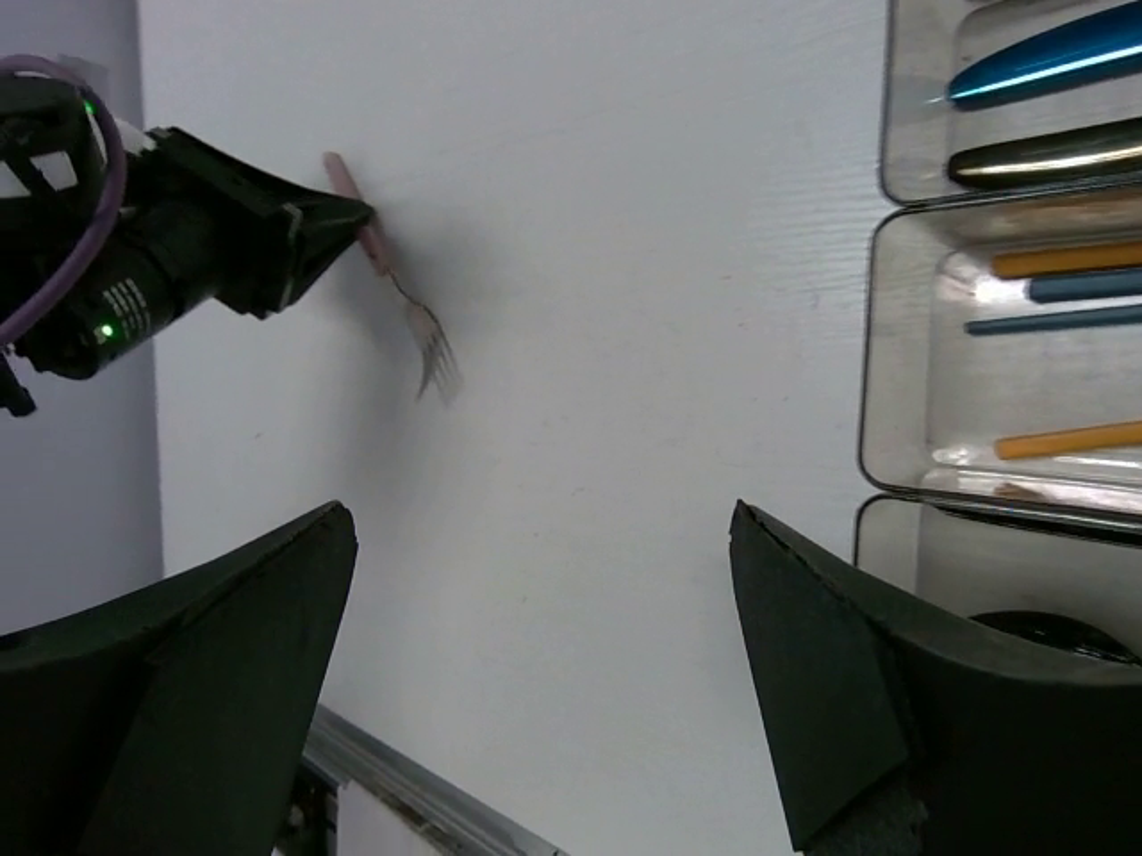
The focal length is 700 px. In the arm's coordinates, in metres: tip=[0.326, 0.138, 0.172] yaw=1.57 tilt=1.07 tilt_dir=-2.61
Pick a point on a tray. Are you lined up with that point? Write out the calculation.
Tray: pixel (875, 357)
Spot straight below the gripper: (838, 475)
Offset right in the picture ≈ 0.013 m
Offset up in the picture ≈ 0.044 m
Picture right, in the arm's axes = (cos(yaw), sin(yaw)) = (cos(1.57), sin(1.57)) = (0.001, 1.000)
Picture up, in the arm's axes = (-sin(yaw), cos(yaw)) = (-1.000, 0.001)
Move = offset right · picture right + offset up · picture up = 0.013 · (0.001, 1.000) + 0.044 · (-1.000, 0.001) = (-0.044, 0.013) m
Target = tip + move = (0.326, 0.138) + (-0.044, 0.013) = (0.282, 0.151) m
Distance to move = √((-0.044)² + 0.013²) = 0.046 m
Lined up (within 0.02 m)? 0.046 ≥ 0.02, so no
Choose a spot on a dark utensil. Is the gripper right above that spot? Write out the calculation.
Dark utensil: pixel (1044, 159)
Spot straight below the gripper: (838, 475)
Offset right in the picture ≈ 0.066 m
Offset up in the picture ≈ 0.102 m
Picture right, in the arm's axes = (cos(yaw), sin(yaw)) = (cos(1.57), sin(1.57)) = (0.001, 1.000)
Picture up, in the arm's axes = (-sin(yaw), cos(yaw)) = (-1.000, 0.001)
Move = offset right · picture right + offset up · picture up = 0.066 · (0.001, 1.000) + 0.102 · (-1.000, 0.001) = (-0.102, 0.066) m
Target = tip + move = (0.326, 0.138) + (-0.102, 0.066) = (0.224, 0.204) m
Distance to move = √((-0.102)² + 0.066²) = 0.121 m
Lined up (within 0.02 m)? 0.121 ≥ 0.02, so no
